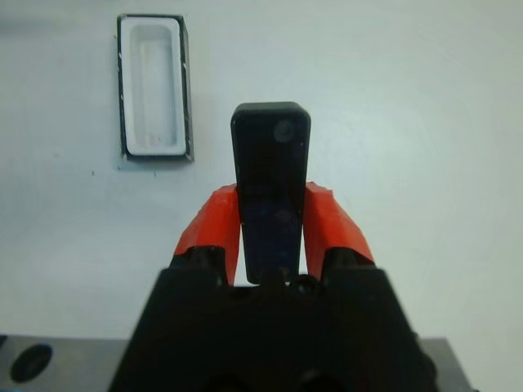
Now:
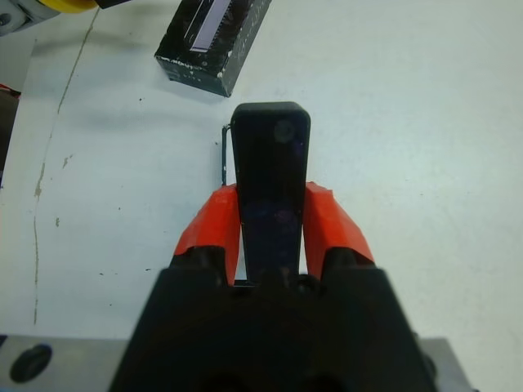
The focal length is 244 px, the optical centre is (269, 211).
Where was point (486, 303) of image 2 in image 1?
[339, 182]
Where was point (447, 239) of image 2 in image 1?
[316, 135]
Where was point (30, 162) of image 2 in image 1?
out of view
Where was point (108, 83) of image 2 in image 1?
out of view
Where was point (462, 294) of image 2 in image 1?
[323, 175]
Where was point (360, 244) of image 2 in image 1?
on the gripper
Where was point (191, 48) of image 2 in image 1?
out of view
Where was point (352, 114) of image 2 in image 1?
[248, 23]
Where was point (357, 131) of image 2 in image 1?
[252, 39]
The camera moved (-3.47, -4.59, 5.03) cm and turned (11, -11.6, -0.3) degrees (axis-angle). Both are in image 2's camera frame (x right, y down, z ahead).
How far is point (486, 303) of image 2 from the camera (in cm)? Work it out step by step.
Same point in image 1: (339, 182)
Lens distortion: small
With the camera's turn undone = (339, 182) rotated by (-11, 11.6, 0.3) degrees = (396, 229)
Disparity in x = 396 − 486 = -90 px
Pixels from centre = 396 − 269 = 127 px
Depth = (focal length × move right − pixels from centre × move ahead) ÷ disparity = (244 × (-3.47) − 127 × 5.03) ÷ (-90) = (-846.68 − 638.81) ÷ (-90) = -1485.49 ÷ (-90) = 16.5 cm
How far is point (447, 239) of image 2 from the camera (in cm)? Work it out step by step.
Same point in image 1: (316, 135)
Lens distortion: small
With the camera's turn undone = (316, 135) rotated by (-11, 11.6, 0.3) degrees = (367, 182)
Disparity in x = 367 − 447 = -80 px
Pixels from centre = 367 − 269 = 98 px
Depth = (focal length × move right − pixels from centre × move ahead) ÷ disparity = (244 × (-3.47) − 98 × 5.03) ÷ (-80) = (-846.68 − 492.94) ÷ (-80) = -1339.62 ÷ (-80) = 16.7 cm
